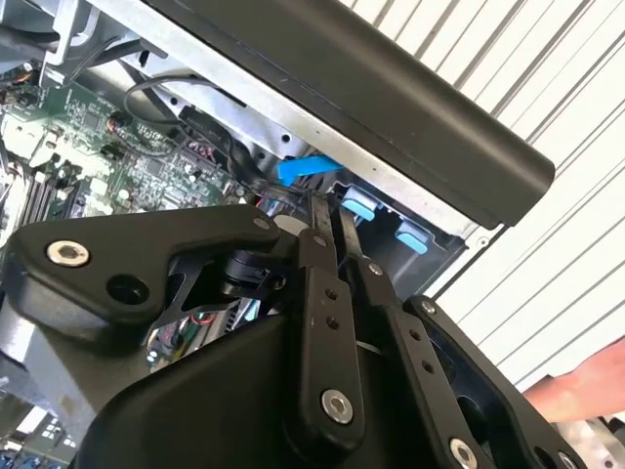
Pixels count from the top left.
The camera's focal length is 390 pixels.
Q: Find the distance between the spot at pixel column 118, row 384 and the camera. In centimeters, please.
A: 6.5 cm
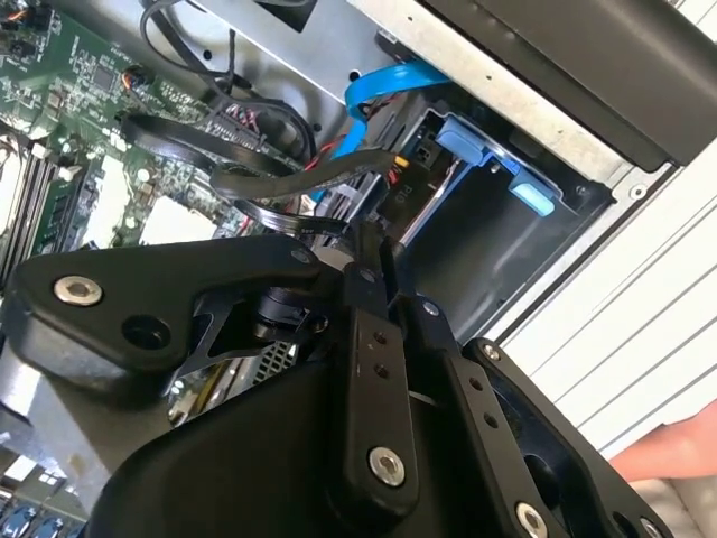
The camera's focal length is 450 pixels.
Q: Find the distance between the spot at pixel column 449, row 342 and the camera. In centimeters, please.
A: 11.3 cm
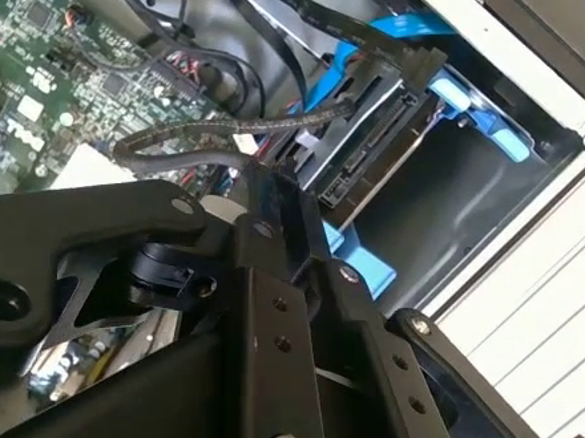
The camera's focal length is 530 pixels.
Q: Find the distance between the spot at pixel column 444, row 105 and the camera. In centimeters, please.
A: 21.1 cm
